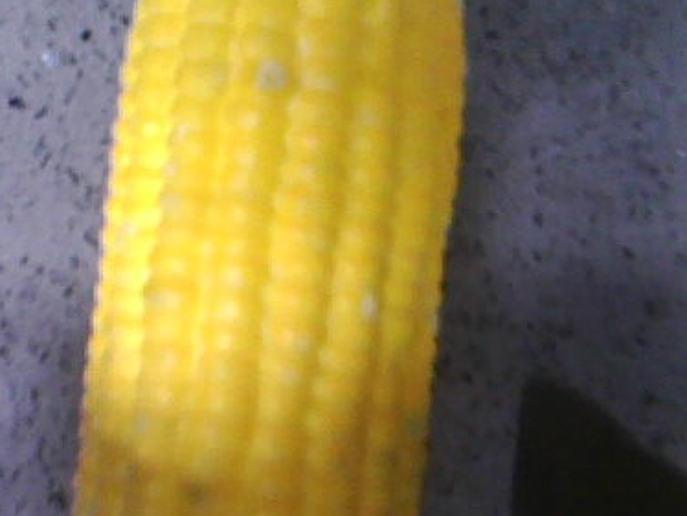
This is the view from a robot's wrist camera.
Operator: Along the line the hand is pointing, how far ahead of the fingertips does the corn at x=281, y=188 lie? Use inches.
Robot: 0.5 inches
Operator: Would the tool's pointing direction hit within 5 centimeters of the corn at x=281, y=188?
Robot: Yep
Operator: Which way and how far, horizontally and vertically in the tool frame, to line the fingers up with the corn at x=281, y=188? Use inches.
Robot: Right: 0.2 inches and up: 1.4 inches
